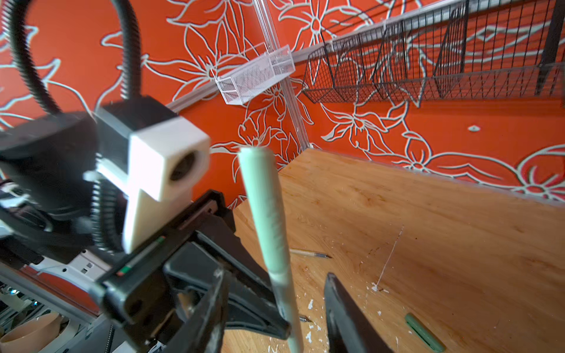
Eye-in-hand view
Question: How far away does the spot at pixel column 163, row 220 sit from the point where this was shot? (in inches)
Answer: 5.5 in.

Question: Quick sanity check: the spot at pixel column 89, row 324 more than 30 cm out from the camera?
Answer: Yep.

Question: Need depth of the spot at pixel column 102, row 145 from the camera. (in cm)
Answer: 10.2 cm.

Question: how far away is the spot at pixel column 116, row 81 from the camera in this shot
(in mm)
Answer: 559 mm.

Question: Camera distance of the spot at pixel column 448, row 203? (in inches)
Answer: 19.5 in.

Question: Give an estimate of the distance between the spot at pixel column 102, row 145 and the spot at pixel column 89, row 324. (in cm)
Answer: 87.0 cm.

